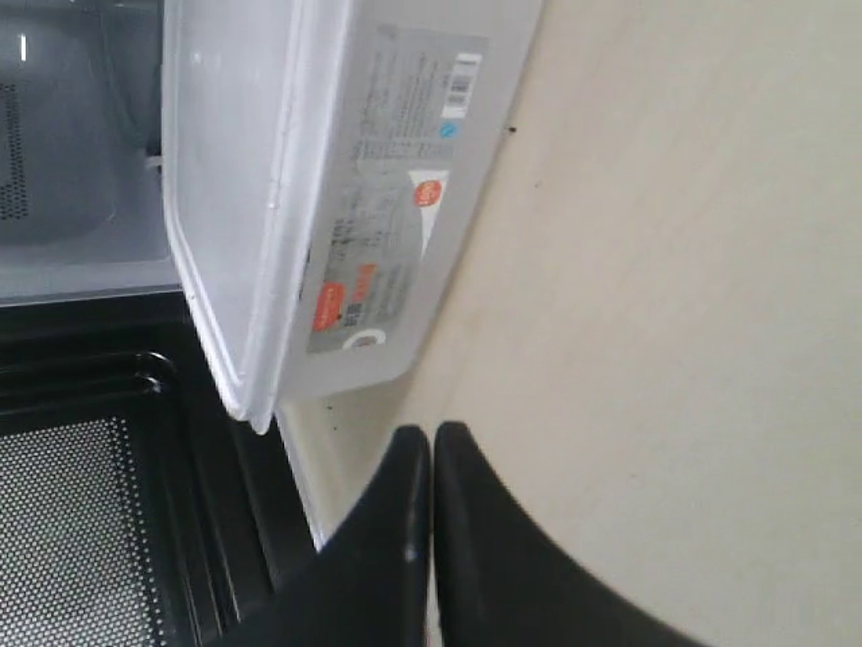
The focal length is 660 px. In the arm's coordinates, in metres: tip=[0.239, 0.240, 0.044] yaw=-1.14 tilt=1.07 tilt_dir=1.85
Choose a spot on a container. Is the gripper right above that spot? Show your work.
Container: pixel (389, 174)
Where the gripper would land: (656, 428)
Gap right in the image ≈ -0.063 m
Gap up in the image ≈ 0.053 m
Image right, in the arm's axes = (cos(yaw), sin(yaw)) = (cos(-1.14), sin(-1.14)) = (0.418, -0.909)
Image up, in the arm's axes = (-sin(yaw), cos(yaw)) = (0.909, 0.418)
Move = gap right × image right + gap up × image up = -0.063 × (0.418, -0.909) + 0.053 × (0.909, 0.418) = (0.022, 0.079) m
New position = tip + move = (0.239, 0.240) + (0.022, 0.079) = (0.261, 0.319) m
Length of the move = √(0.022² + 0.079²) = 0.082 m
Lined up (within 0.02 m)? 0.082 ≥ 0.02, so no
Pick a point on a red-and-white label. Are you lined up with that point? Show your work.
Red-and-white label: pixel (427, 194)
Where the gripper would land: (656, 428)
Gap right in the image ≈ -0.067 m
Gap up in the image ≈ 0.047 m
Image right, in the arm's axes = (cos(yaw), sin(yaw)) = (cos(-1.14), sin(-1.14)) = (0.418, -0.909)
Image up, in the arm's axes = (-sin(yaw), cos(yaw)) = (0.909, 0.418)
Move = gap right × image right + gap up × image up = -0.067 × (0.418, -0.909) + 0.047 × (0.909, 0.418) = (0.015, 0.081) m
New position = tip + move = (0.239, 0.240) + (0.015, 0.081) = (0.254, 0.321) m
Length of the move = √(0.015² + 0.081²) = 0.082 m
Lined up (within 0.02 m)? 0.082 ≥ 0.02, so no
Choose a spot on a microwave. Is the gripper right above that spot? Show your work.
Microwave: pixel (68, 161)
Where the gripper would land: (656, 428)
Gap right in the image ≈ -0.393 m
Gap up in the image ≈ 0.045 m
Image right, in the arm's axes = (cos(yaw), sin(yaw)) = (cos(-1.14), sin(-1.14)) = (0.418, -0.909)
Image up, in the arm's axes = (-sin(yaw), cos(yaw)) = (0.909, 0.418)
Move = gap right × image right + gap up × image up = -0.393 × (0.418, -0.909) + 0.045 × (0.909, 0.418) = (-0.123, 0.376) m
New position = tip + move = (0.239, 0.240) + (-0.123, 0.376) = (0.116, 0.616) m
Length of the move = √((-0.123)² + 0.376²) = 0.396 m
Lined up (within 0.02 m)? 0.396 ≥ 0.02, so no
